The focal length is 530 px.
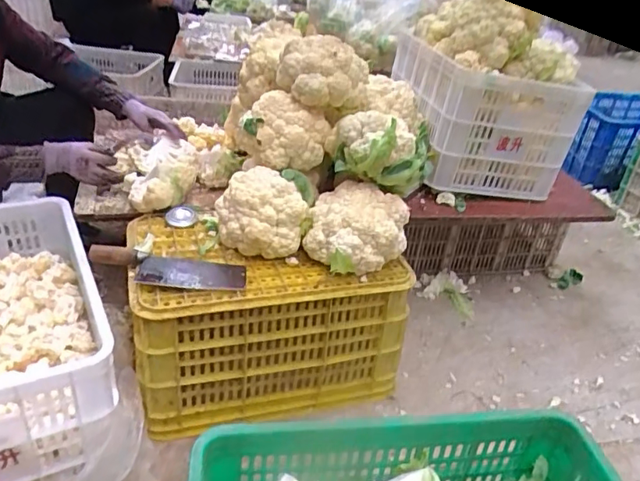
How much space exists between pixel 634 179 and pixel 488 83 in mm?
1182

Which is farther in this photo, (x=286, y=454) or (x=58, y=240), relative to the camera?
(x=58, y=240)

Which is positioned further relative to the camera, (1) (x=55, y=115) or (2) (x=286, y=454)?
(1) (x=55, y=115)

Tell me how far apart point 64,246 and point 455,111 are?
0.93 metres

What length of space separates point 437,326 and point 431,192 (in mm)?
346

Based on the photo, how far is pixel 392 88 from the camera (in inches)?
47.77

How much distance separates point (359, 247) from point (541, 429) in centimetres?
41.1

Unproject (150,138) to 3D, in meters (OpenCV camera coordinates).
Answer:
(-0.401, -0.241, 1.256)

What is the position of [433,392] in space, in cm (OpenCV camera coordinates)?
(24.9, 33.3, 116.8)

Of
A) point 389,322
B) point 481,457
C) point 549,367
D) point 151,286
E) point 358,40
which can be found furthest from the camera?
point 358,40

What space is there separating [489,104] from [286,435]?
939mm

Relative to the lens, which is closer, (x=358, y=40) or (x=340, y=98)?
(x=340, y=98)

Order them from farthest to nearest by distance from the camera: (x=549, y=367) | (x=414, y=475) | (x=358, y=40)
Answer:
1. (x=358, y=40)
2. (x=549, y=367)
3. (x=414, y=475)

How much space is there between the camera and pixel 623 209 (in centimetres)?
214.5

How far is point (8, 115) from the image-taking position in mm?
1447

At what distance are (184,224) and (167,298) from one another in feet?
0.84

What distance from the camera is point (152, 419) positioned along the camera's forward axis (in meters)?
0.97

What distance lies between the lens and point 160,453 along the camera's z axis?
946 millimetres

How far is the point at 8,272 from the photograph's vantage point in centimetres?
105.2

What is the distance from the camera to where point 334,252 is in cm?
96.3

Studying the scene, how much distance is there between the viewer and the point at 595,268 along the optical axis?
1.79m

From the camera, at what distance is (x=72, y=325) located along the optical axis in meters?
0.95

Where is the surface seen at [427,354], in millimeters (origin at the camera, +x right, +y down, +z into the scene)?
(261, 276, 1293)
